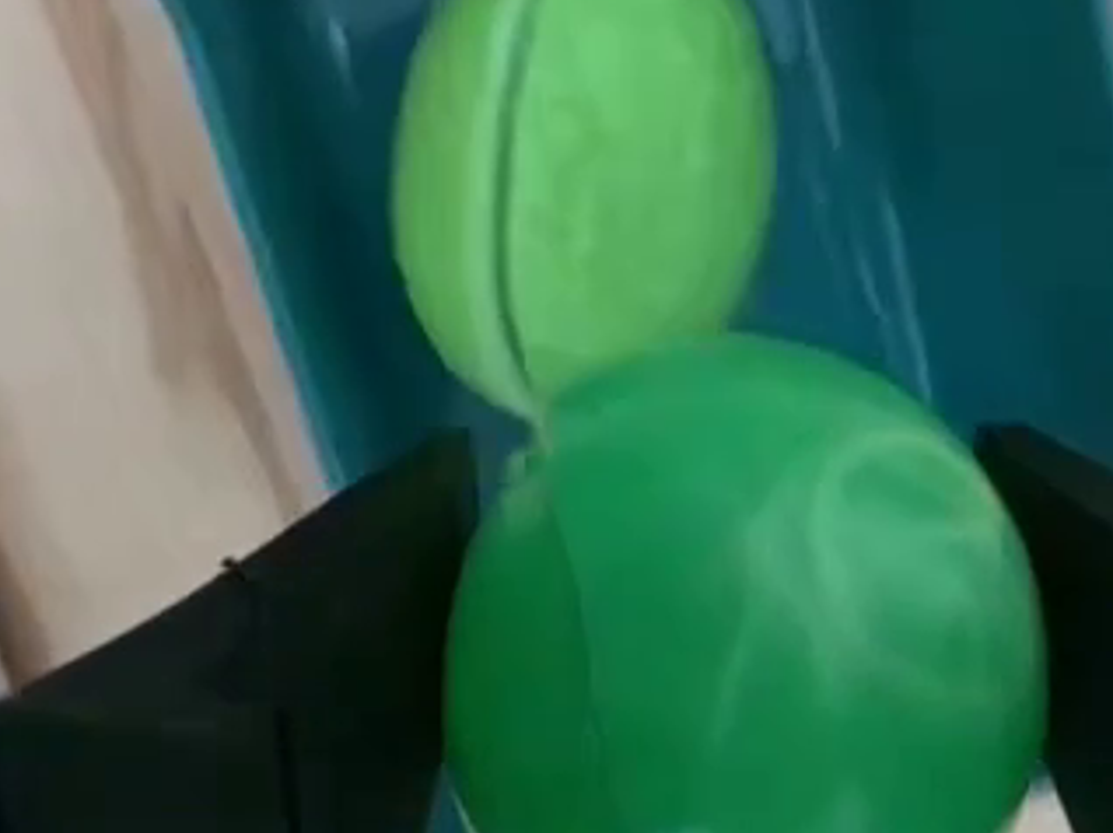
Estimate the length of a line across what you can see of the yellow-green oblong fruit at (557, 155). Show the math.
Real size ≈ 5.0 cm
Opposite edges: (397, 155), (771, 155)
Size in pixels = 771 − 397 = 374 px
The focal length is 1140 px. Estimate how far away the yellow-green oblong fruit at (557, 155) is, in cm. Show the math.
Distance from the camera = focal length × real size ÷ size in pixels = 1140 × 5.0 ÷ 374 = 15.2 cm
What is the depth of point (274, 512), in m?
0.186
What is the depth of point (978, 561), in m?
0.078
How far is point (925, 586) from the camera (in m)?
0.075
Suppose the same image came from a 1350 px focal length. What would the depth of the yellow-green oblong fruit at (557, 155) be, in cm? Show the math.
Distance from the camera = focal length × real size ÷ size in pixels = 1350 × 5.0 ÷ 374 = 18.0 cm
